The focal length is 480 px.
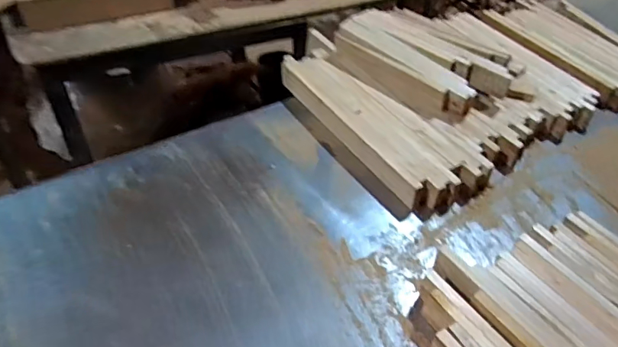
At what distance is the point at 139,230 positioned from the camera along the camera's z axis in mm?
841

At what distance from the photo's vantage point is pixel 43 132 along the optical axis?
4.713 feet

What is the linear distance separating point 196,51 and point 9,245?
3.832ft

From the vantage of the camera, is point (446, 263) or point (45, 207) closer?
point (446, 263)

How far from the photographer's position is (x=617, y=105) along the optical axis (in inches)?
45.82

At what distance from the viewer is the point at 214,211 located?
0.881 metres

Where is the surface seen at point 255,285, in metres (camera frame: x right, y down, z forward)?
(-0.081, 0.176, 0.773)

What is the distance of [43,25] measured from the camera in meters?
1.247

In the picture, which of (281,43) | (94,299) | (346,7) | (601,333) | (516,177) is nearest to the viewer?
(601,333)

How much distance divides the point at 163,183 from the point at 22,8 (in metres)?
0.625

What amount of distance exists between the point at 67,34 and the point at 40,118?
0.930 ft

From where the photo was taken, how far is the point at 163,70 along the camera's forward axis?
165.3 centimetres

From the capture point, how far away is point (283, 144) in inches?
40.32

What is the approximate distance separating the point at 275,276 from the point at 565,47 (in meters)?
1.085

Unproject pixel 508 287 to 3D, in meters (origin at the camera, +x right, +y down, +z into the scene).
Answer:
(0.307, 0.176, 0.707)

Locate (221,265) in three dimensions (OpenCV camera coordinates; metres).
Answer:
(-0.139, 0.148, 0.800)

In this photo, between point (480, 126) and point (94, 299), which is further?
point (480, 126)

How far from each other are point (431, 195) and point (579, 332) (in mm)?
339

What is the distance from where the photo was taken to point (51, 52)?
1188 millimetres

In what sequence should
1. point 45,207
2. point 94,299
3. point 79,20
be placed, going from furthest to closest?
point 79,20
point 45,207
point 94,299

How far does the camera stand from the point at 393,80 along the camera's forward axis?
1.114 meters

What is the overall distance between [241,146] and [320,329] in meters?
0.444

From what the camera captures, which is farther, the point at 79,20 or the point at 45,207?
the point at 79,20
